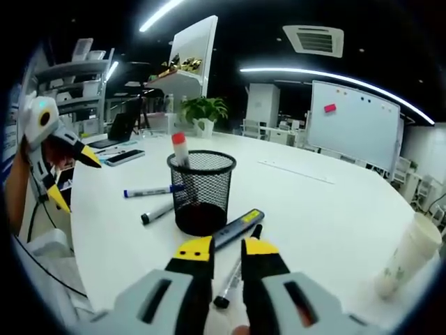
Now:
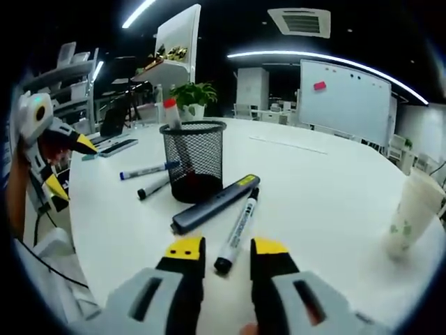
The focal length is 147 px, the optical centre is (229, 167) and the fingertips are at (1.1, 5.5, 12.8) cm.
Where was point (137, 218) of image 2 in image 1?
[139, 241]
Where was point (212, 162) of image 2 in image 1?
[218, 197]
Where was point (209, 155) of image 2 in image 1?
[216, 191]
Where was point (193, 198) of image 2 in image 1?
[196, 231]
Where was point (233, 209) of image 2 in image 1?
[235, 247]
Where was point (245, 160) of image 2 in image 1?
[252, 187]
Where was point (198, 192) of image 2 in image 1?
[201, 225]
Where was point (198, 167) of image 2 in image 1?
[204, 198]
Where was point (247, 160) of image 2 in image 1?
[253, 187]
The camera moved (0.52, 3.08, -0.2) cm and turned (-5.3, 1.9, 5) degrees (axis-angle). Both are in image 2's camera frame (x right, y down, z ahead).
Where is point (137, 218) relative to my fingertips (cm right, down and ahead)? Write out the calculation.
In image 1: (139, 241)
Lens distortion: too large to triangulate
Depth by eye ≈ 15.3 cm
Right of the camera ≈ -11.7 cm
Down from the camera ≈ 6.4 cm
Offset = (right, down, depth) − fingertips = (-11.7, 6.4, 15.3) − (1.1, 5.5, 12.8) = (-12.8, 0.9, 2.5) cm
Between the fingers? no
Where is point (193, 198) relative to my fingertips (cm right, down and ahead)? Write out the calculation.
In image 1: (196, 231)
Lens distortion: too large to triangulate
Depth by eye ≈ 18.7 cm
Right of the camera ≈ -4.8 cm
Down from the camera ≈ 4.1 cm
Offset = (right, down, depth) − fingertips = (-4.8, 4.1, 18.7) − (1.1, 5.5, 12.8) = (-5.9, -1.4, 5.9) cm
Between the fingers? no
